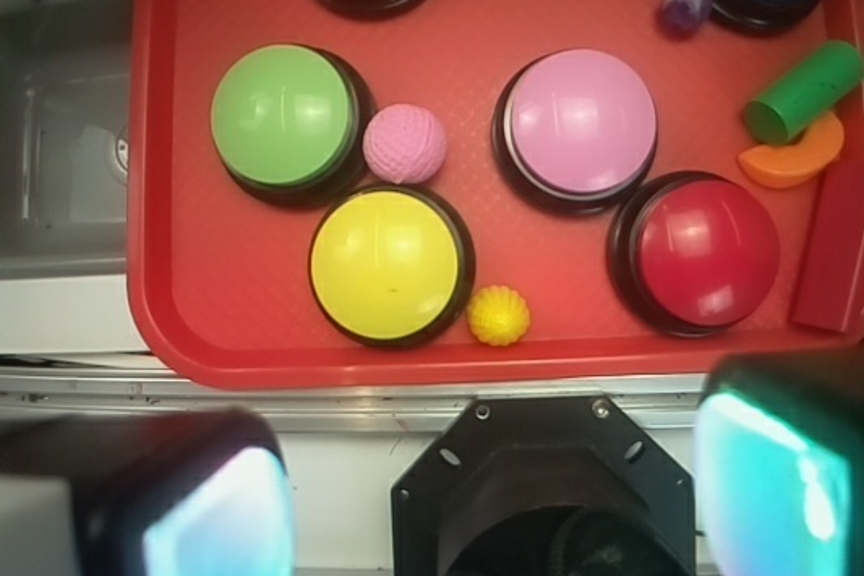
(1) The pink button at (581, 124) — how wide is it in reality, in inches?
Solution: ~3.0 in
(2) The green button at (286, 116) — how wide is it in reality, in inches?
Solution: ~2.9 in
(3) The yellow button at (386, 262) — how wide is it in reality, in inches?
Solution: ~2.8 in
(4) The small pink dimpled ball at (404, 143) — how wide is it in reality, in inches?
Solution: ~1.6 in
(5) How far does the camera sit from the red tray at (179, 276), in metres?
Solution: ~0.286 m
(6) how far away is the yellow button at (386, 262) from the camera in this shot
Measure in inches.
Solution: ~9.9 in
